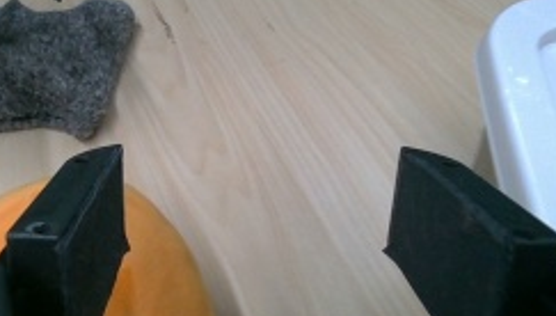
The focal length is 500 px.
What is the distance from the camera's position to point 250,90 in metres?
0.373

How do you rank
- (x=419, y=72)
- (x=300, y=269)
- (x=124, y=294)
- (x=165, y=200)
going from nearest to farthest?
(x=124, y=294) → (x=300, y=269) → (x=165, y=200) → (x=419, y=72)

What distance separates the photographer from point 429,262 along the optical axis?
94 mm

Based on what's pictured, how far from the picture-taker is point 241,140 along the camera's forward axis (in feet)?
1.120

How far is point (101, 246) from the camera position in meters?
0.083

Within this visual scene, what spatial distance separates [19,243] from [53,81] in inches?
11.54

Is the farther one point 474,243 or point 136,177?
point 136,177

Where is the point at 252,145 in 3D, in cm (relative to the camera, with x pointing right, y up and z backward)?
(-1.8, 0.9, -34.0)

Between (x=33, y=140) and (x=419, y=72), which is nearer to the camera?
(x=33, y=140)

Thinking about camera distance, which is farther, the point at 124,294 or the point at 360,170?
the point at 360,170

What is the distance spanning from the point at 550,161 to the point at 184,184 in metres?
0.212

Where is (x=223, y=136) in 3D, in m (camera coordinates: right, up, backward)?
(-0.039, 0.015, -0.344)

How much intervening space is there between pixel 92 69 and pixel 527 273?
345 millimetres

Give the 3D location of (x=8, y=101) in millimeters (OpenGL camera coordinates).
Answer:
(-188, 39, -325)

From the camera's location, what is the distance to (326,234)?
0.978ft

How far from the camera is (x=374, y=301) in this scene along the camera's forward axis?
0.273 m

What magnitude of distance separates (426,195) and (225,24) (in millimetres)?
359

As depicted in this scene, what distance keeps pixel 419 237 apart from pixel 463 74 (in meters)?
0.319

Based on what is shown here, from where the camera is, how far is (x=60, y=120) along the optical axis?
0.340 m

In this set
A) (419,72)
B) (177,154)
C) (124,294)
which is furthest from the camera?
(419,72)

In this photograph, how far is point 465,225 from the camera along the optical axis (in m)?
0.083

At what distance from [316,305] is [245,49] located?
21.8cm

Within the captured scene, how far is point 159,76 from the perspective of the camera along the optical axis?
0.381m
